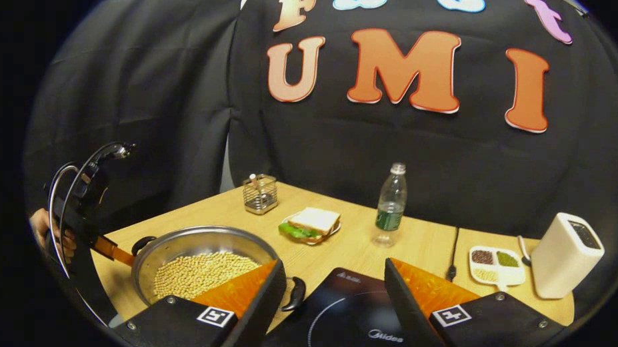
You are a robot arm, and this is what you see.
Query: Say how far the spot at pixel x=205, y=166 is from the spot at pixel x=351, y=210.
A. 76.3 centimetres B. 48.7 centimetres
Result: A
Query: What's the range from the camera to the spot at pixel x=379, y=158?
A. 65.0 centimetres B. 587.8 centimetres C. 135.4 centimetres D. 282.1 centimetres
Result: A
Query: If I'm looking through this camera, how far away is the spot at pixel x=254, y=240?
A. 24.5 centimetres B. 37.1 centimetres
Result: B
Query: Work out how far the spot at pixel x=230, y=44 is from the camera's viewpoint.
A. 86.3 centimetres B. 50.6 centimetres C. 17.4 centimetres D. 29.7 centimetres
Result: A
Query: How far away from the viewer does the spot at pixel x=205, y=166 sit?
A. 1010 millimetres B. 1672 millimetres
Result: A
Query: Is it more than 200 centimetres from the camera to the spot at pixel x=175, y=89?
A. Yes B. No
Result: B
